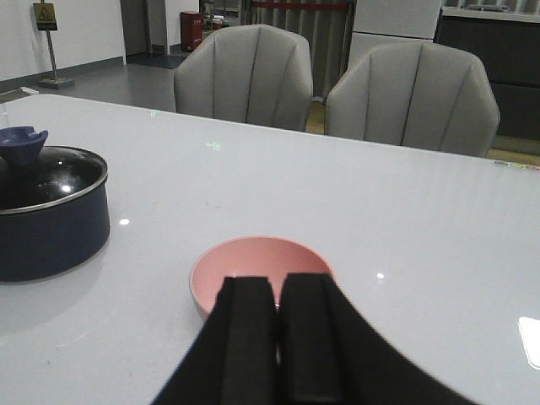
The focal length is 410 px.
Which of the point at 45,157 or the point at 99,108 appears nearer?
the point at 45,157

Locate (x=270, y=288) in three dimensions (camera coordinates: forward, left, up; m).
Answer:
(0.103, -0.001, -0.024)

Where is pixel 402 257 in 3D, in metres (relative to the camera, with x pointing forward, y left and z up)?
(0.529, -0.171, -0.083)

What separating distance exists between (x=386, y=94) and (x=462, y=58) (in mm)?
228

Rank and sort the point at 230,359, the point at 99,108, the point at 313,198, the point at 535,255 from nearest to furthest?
the point at 230,359 → the point at 535,255 → the point at 313,198 → the point at 99,108

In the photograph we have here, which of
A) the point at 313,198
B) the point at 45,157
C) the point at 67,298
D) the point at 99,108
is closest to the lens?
the point at 67,298

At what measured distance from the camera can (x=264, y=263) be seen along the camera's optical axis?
17.55 inches

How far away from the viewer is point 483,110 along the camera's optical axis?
1131 millimetres

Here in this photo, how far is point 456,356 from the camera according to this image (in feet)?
1.283

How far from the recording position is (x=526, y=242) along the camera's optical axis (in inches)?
22.79

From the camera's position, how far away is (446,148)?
1230 mm

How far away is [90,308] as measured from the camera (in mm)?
419

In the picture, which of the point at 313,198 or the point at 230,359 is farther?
the point at 313,198

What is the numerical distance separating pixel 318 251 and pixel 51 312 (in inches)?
12.00

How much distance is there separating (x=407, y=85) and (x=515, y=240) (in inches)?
31.49

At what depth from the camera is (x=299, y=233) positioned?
566mm

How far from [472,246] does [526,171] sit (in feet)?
1.166

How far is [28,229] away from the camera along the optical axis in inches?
16.76

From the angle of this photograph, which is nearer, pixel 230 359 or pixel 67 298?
pixel 230 359

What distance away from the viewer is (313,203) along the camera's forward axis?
645 millimetres

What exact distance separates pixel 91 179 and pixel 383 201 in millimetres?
432

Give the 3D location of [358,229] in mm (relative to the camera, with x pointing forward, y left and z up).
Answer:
(586, -127, -51)

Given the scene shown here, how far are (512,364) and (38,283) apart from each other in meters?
0.480
